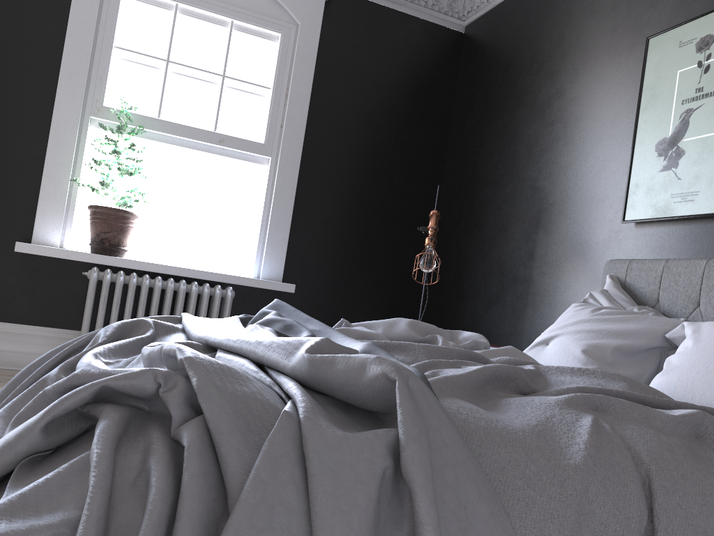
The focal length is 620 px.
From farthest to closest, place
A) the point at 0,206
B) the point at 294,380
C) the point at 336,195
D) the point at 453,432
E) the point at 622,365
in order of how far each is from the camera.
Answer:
the point at 336,195 > the point at 0,206 > the point at 622,365 > the point at 294,380 > the point at 453,432

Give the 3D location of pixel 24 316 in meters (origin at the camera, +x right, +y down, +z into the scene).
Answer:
(-2.42, 0.26, 4.49)

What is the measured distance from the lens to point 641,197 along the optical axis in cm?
340

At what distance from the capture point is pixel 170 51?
4.73 metres

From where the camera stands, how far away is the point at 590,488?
1187 mm

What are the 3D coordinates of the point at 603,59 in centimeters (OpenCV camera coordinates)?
(157, -140, 393)

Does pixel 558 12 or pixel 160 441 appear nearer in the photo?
pixel 160 441

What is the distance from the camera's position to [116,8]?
4568 mm

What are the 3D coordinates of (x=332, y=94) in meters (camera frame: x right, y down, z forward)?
(-0.21, -1.59, 5.30)

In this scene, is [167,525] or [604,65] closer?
[167,525]

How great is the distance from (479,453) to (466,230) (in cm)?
415

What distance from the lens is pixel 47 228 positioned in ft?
14.5

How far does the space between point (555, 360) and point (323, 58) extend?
3.57m

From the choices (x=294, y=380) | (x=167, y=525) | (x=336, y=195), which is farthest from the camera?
(x=336, y=195)

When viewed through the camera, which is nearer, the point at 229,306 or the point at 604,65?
the point at 604,65

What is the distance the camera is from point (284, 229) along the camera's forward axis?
5034 mm

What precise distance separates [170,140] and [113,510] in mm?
4307

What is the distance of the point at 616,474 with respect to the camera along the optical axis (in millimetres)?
1249

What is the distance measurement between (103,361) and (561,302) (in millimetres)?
3083

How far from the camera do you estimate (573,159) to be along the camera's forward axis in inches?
160

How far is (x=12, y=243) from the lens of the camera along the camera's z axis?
14.6ft

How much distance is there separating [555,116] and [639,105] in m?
0.83

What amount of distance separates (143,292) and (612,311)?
3.14m
